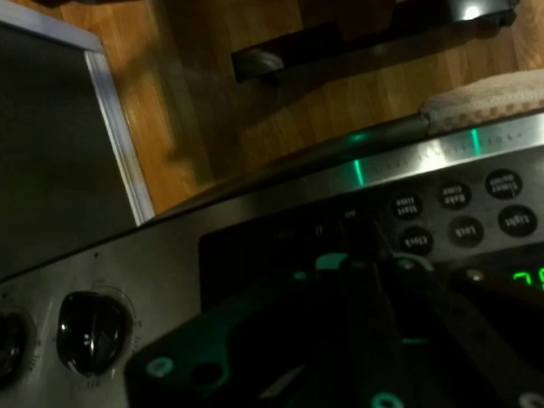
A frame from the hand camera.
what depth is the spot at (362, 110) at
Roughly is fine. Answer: 105 cm
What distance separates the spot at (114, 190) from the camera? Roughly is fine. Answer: 108 cm
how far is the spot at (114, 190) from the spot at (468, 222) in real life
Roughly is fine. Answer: 100 cm
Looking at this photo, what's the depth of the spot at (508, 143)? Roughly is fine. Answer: 23 cm
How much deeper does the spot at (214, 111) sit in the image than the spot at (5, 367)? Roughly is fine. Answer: 86 cm
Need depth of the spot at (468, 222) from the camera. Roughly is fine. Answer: 22 cm
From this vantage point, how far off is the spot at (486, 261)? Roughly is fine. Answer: 21 cm
